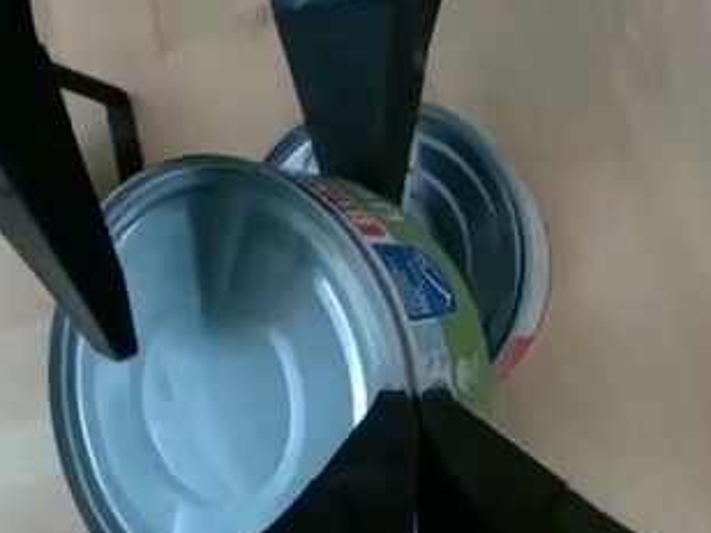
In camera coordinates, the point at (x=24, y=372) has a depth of 22.8cm.
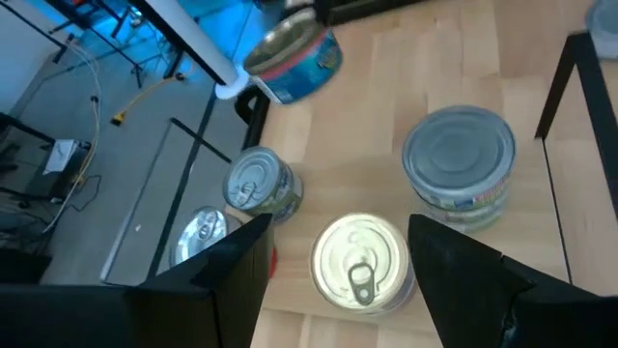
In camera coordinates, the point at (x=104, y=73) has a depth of 328.5cm.
